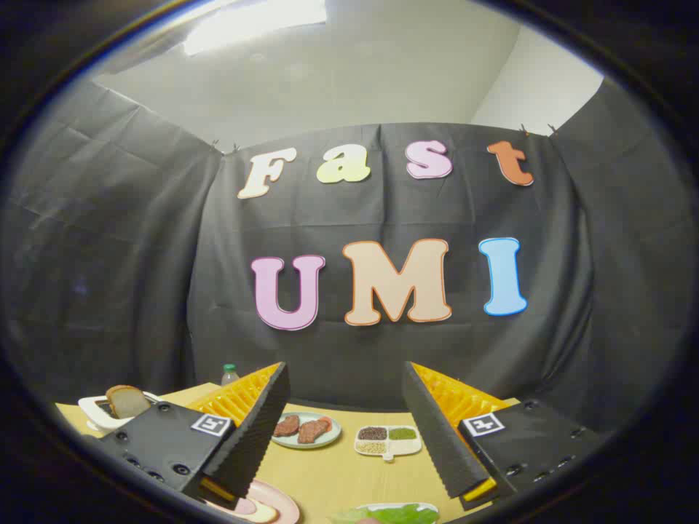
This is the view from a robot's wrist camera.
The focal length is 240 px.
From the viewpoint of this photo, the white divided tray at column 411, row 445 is 371 mm away.
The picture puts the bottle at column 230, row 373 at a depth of 473 mm.
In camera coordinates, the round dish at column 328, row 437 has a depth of 433 mm.
